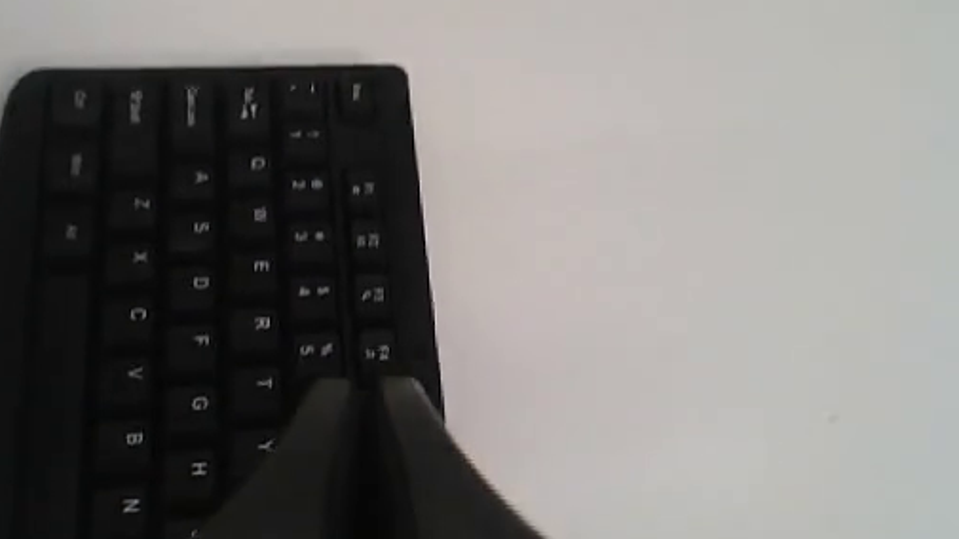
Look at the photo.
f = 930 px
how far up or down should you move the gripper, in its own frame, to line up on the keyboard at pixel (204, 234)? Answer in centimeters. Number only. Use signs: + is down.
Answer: 3.3
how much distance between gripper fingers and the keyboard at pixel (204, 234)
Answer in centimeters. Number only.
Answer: 19.3
